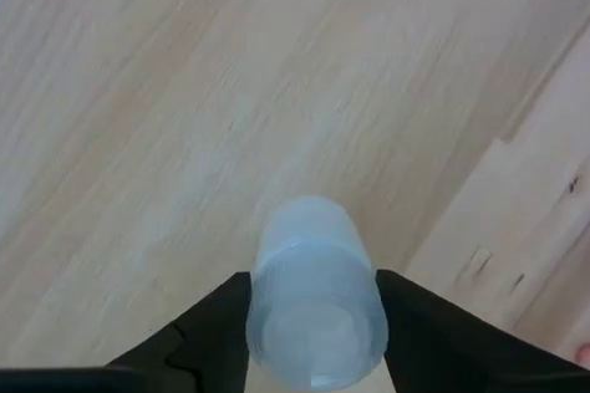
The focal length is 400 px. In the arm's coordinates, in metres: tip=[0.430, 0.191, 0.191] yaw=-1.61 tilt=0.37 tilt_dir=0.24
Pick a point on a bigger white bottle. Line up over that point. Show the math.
Bigger white bottle: at (316, 322)
Spot straight below the gripper: (312, 291)
Gap right in the picture ≈ 0.001 m
Gap up in the picture ≈ -0.003 m
Picture right, in the arm's axes = (cos(yaw), sin(yaw)) = (cos(-1.61), sin(-1.61)) = (-0.039, -0.999)
Picture up, in the arm's axes = (-sin(yaw), cos(yaw)) = (0.999, -0.039)
Move = gap right · picture right + gap up · picture up = 0.001 · (-0.039, -0.999) + (-0.003) · (0.999, -0.039) = (-0.003, -0.001) m
New position = tip + move = (0.430, 0.191) + (-0.003, -0.001) = (0.427, 0.190) m
Distance to move = √((-0.003)² + (-0.001)²) = 0.003 m
Lined up to begin with (within 0.02 m)? 0.003 < 0.02, so yes
